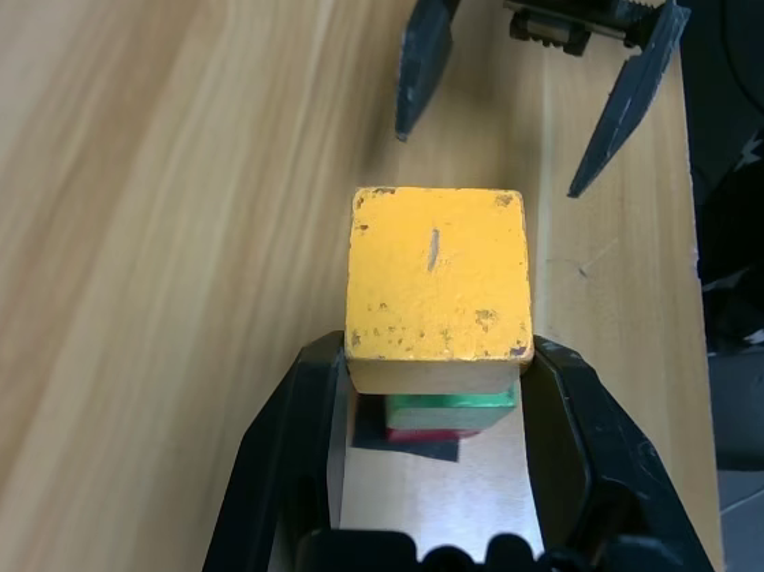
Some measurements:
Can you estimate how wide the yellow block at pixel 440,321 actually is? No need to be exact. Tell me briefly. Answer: The width across the yellow block at pixel 440,321 works out to 3 cm.
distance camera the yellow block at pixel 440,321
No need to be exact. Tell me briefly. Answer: The yellow block at pixel 440,321 has a depth from the camera of 10 cm.
